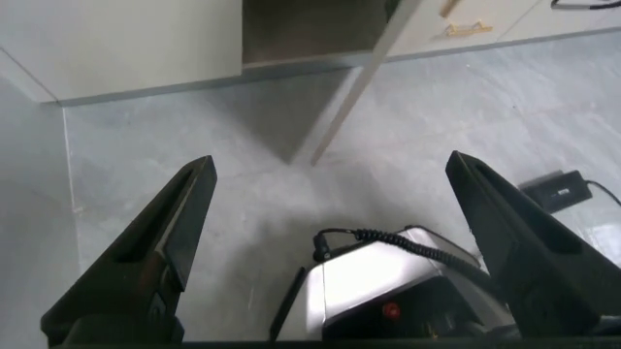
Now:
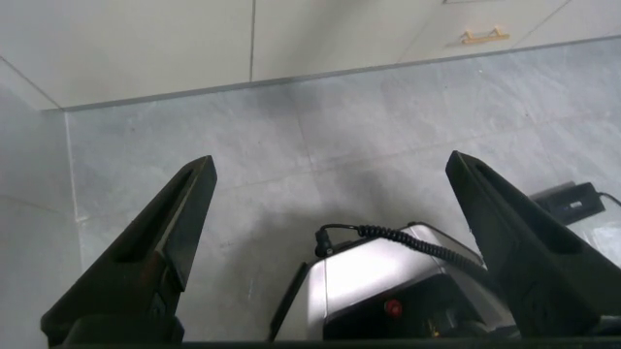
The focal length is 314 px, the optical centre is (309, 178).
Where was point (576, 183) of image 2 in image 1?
[564, 172]
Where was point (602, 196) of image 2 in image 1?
[589, 184]
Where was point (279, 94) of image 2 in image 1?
[272, 89]
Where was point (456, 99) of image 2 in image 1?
[445, 92]
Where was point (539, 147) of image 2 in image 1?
[527, 138]
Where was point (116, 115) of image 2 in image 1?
[113, 110]
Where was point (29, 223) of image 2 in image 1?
[28, 208]
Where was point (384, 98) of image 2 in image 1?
[374, 91]
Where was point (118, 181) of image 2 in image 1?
[115, 173]
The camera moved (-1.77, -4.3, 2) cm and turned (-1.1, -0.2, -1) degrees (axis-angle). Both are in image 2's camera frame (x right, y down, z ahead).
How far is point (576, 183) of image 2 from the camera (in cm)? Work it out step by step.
In image 1: (564, 172)
Lens distortion: too large to triangulate
Depth ≈ 98.7 cm
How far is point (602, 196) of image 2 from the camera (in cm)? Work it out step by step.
In image 1: (589, 184)
Lens distortion: too large to triangulate
Depth ≈ 97.7 cm
